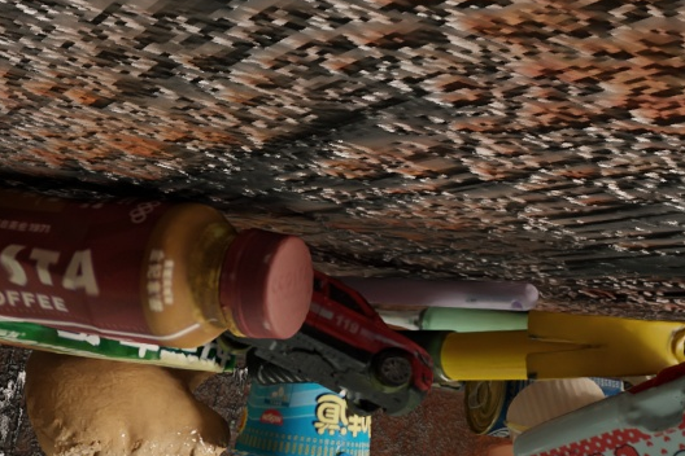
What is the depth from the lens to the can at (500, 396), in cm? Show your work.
Edge pixels: (463, 394), (623, 390)
Real size across the line of sight ≈ 12.9 cm
Size in the image = √((623 - 463)² + (394 - 390)²) = 160 px
Focal length ≈ 1190 px
Depth = focal length × real size / size in the image = 1190 × 12.9 / 160 = 95.9 cm
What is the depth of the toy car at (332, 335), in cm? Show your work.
Edge pixels: (232, 339), (433, 381)
Real size across the line of sight ≈ 9.6 cm
Size in the image = √((433 - 232)² + (381 - 339)²) = 205 px
Depth = focal length × real size / size in the image = 1190 × 9.6 / 205 = 55.7 cm
